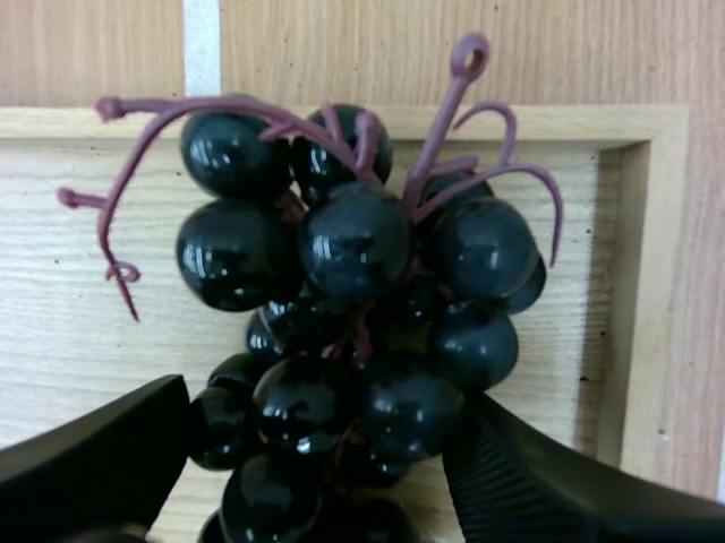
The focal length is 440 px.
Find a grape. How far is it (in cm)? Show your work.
Location: (351, 284)
Edge pixels: (341, 186), (369, 300)
Apparent size = √((369 - 341)² + (300 - 186)²) = 117 px
Actual size ≈ 2.0 cm
Distance = focal length × actual size / apparent size = 440 × 2.0 / 117 = 7.5 cm
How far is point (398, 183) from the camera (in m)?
0.122
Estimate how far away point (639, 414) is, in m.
0.107
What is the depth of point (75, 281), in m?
0.142
